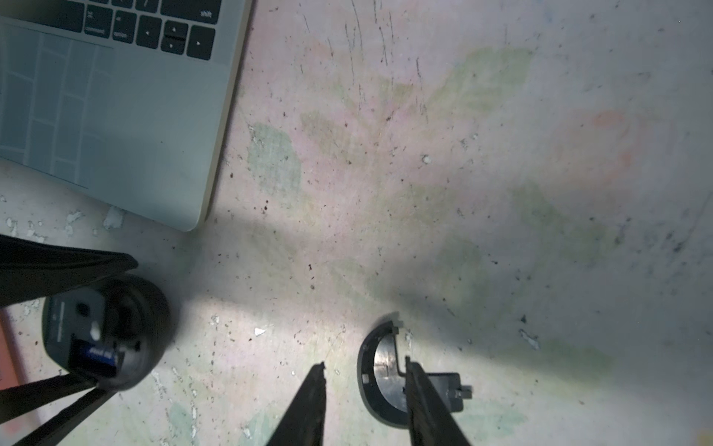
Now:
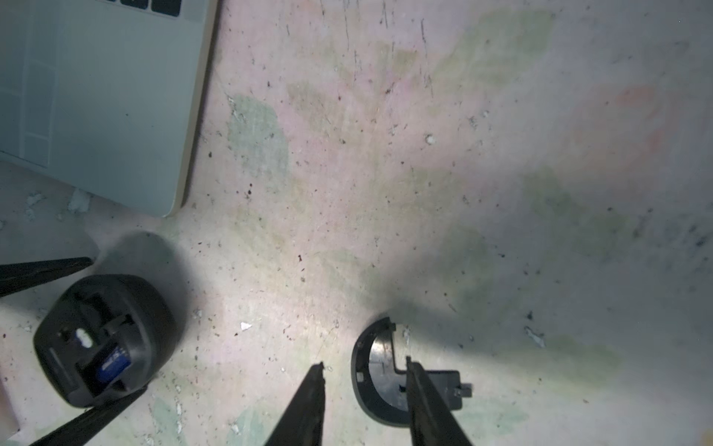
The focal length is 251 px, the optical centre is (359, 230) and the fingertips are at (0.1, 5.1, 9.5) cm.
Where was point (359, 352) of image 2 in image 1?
[364, 354]
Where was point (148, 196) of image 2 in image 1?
[175, 212]
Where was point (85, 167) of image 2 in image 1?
[121, 187]
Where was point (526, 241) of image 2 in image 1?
[516, 249]
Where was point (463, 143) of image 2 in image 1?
[456, 162]
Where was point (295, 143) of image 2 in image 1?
[306, 164]
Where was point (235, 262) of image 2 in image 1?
[251, 272]
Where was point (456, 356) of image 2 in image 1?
[456, 359]
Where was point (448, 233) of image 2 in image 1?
[445, 243]
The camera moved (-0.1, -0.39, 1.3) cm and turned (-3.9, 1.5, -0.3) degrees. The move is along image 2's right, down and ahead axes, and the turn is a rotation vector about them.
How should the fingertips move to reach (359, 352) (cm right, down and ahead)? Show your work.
Same point in image 1: (364, 354)
Lens distortion: small
Corrected for the turn = (364, 354) rotated by (3.9, -1.5, 0.3) degrees = (357, 333)
Parallax in y = 333 - 352 = -19 px
Pixels from centre = 333 - 230 = 103 px
Depth = (focal length · move down - pixels from centre · move ahead) / parallax = (251 · (-0.39) - 103 · 1.3) / (-19) = (-97.89 - 133.9) / (-19) = -231.79 / (-19) = 12.2 cm
Right of the camera ≈ 0.0 cm
Down from the camera ≈ 5.5 cm
From the fingertips = (right, down, depth) - fingertips = (0.0, 5.5, 12.2) - (0.1, 5.1, 9.5) = (-0.1, 0.4, 2.7) cm
Would the fingertips close on that exact spot? no
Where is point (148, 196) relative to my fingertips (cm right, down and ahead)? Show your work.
Same point in image 1: (175, 212)
Lens distortion: small
Corrected for the turn = (175, 212) rotated by (3.9, -1.5, 0.3) degrees = (163, 193)
Parallax in x = 163 - 148 = 15 px
Pixels from centre = 163 - 359 = -196 px
Depth = (focal length · move right - pixels from centre · move ahead) / parallax = (251 · (-0.1) - (-196) · 1.3) / 15 = (-25.1 - (-254.8)) / 15 = 229.7 / 15 = 15.3 cm
Right of the camera ≈ -13.0 cm
Down from the camera ≈ -1.9 cm
From the fingertips = (right, down, depth) - fingertips = (-13.0, -1.9, 15.3) - (0.1, 5.1, 9.5) = (-13.1, -7.0, 5.8) cm
Would the fingertips close on that exact spot? no
